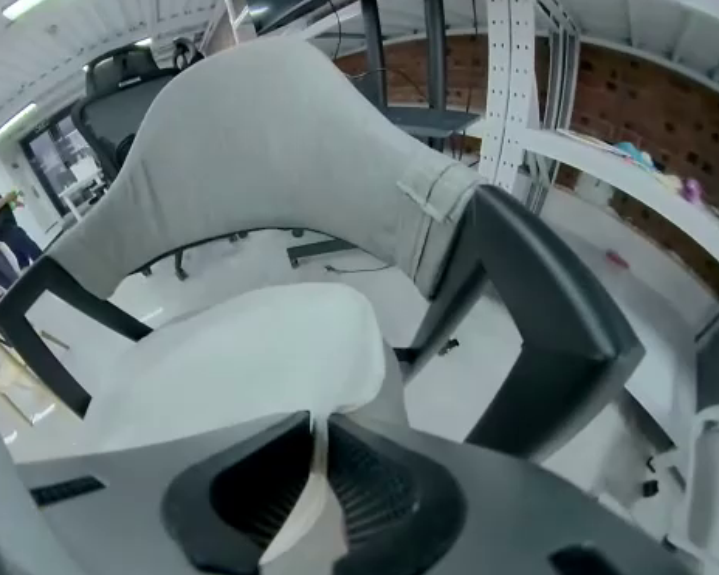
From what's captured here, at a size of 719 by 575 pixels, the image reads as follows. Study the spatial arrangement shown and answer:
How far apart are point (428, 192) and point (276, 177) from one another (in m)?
0.197

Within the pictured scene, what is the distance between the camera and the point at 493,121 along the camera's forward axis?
0.512m

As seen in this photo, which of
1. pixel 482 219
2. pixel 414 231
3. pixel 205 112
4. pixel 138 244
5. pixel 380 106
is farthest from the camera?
pixel 380 106

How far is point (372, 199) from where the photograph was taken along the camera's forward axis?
203 millimetres

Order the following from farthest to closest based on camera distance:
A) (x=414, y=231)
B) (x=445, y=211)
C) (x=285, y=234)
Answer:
(x=285, y=234)
(x=414, y=231)
(x=445, y=211)

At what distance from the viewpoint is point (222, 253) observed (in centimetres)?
121.9

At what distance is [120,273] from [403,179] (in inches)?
15.58

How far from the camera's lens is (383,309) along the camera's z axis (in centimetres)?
92.0

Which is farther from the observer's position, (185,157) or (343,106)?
(185,157)

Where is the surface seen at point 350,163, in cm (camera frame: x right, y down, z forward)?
(-0.5, -11.3, 20.2)

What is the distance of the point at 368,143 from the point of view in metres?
0.185

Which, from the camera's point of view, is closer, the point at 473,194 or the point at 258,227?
the point at 473,194

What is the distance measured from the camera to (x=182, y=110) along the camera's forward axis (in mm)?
216

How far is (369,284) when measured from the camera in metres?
0.996

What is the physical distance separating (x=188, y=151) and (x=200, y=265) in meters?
1.135

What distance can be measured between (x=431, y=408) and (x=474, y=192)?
685 millimetres

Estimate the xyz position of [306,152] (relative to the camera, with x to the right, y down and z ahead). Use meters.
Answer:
(-0.053, -0.144, 0.227)

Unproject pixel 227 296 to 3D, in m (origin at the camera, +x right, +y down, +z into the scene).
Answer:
(-0.617, 0.039, 0.986)

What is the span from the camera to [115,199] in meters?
0.211

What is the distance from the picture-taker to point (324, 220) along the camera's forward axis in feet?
0.880

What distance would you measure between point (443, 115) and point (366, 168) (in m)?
0.480

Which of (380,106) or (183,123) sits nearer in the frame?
(183,123)

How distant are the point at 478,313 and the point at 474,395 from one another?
1.038ft
